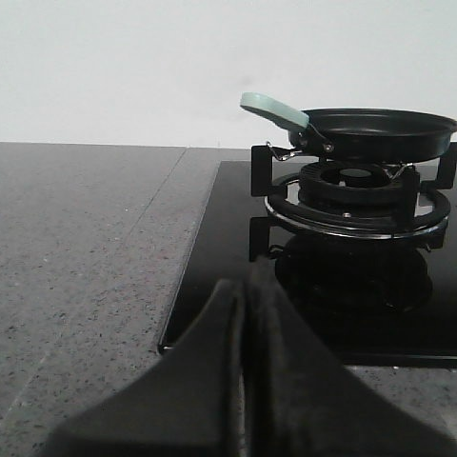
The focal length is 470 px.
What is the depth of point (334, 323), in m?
0.280
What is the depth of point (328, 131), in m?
0.388
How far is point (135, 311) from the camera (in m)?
0.294
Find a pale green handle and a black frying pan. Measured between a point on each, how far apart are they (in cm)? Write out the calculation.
Pale green handle: pixel (291, 119), depth ≈ 36.6 cm
Black frying pan: pixel (382, 137), depth ≈ 37.4 cm
Gap in the image plane ≈ 7.4 cm
Depth gap = 37.4 - 36.6 = 0.8 cm
Distance = √(gap in the image plane² + depth gap²) = √(7.4² + 0.8²) = 7.4 cm
